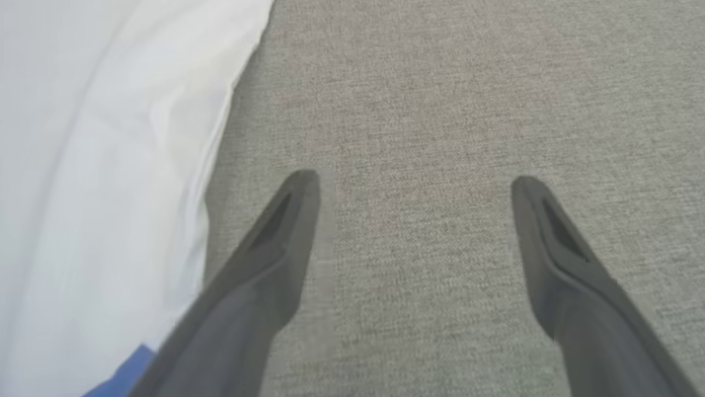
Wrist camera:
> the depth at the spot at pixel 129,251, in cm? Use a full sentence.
The distance between the lens and the spot at pixel 129,251 is 15.9 centimetres.
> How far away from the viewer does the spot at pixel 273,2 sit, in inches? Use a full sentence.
Measured from the camera, the spot at pixel 273,2 is 9.6 inches away.
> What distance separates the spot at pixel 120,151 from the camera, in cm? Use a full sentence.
The spot at pixel 120,151 sits 18.6 centimetres from the camera.
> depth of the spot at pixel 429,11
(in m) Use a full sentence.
The distance from the camera to the spot at pixel 429,11 is 0.221 metres.
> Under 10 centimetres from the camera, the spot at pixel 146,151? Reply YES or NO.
NO
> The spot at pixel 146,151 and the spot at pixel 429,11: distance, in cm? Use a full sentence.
distance from the spot at pixel 146,151 to the spot at pixel 429,11 is roughly 13.7 centimetres
